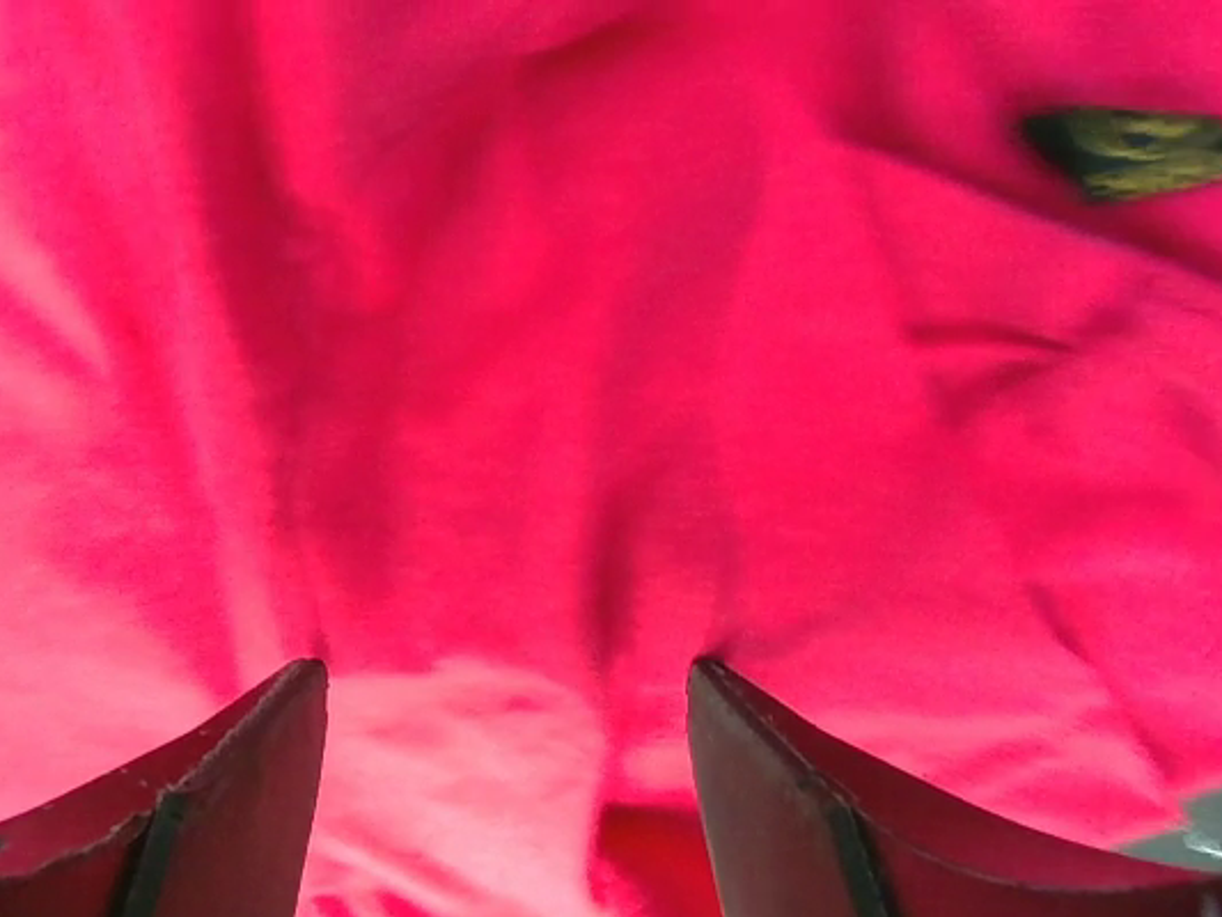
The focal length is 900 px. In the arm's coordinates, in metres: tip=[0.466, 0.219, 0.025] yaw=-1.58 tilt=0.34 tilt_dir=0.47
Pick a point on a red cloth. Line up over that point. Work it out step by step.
Red cloth: at (500, 356)
Going straight down, the gripper lands at: (505, 668)
Offset right in the picture ≈ 0.000 m
Offset up in the picture ≈ 0.052 m
Picture right, in the arm's axes = (cos(yaw), sin(yaw)) = (cos(-1.58), sin(-1.58)) = (-0.009, -1.000)
Picture up, in the arm's axes = (-sin(yaw), cos(yaw)) = (1.000, -0.009)
Move = offset right · picture right + offset up · picture up = 0.000 · (-0.009, -1.000) + 0.052 · (1.000, -0.009) = (0.052, 0.000) m
Goal = tip + move = (0.466, 0.219) + (0.052, 0.000) = (0.518, 0.219) m
Distance to move = √(0.052² + 0.000²) = 0.052 m
Lined up before moving (within 0.02 m)? 0.052 ≥ 0.02, so no
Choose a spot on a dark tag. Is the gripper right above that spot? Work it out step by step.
Dark tag: at (1124, 154)
Going straight down, the gripper lands at: (505, 668)
Offset right in the picture ≈ 0.074 m
Offset up in the picture ≈ 0.081 m
Picture right, in the arm's axes = (cos(yaw), sin(yaw)) = (cos(-1.58), sin(-1.58)) = (-0.009, -1.000)
Picture up, in the arm's axes = (-sin(yaw), cos(yaw)) = (1.000, -0.009)
Move = offset right · picture right + offset up · picture up = 0.074 · (-0.009, -1.000) + 0.081 · (1.000, -0.009) = (0.080, -0.075) m
Goal = tip + move = (0.466, 0.219) + (0.080, -0.075) = (0.546, 0.144) m
Distance to move = √(0.080² + (-0.075)²) = 0.110 m
Lined up (within 0.02 m)? 0.110 ≥ 0.02, so no
